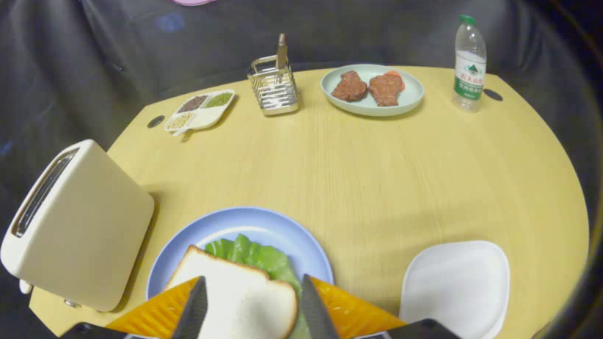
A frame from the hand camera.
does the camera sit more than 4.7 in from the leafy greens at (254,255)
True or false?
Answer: True.
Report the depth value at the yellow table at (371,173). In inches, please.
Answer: 12.9 in from the camera.
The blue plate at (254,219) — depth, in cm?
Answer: It's about 27.5 cm away.
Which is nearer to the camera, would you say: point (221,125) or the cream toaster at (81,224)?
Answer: It's the cream toaster at (81,224).
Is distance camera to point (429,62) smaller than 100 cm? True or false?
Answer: True.
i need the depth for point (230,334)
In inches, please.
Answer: Looks like 6.4 in.
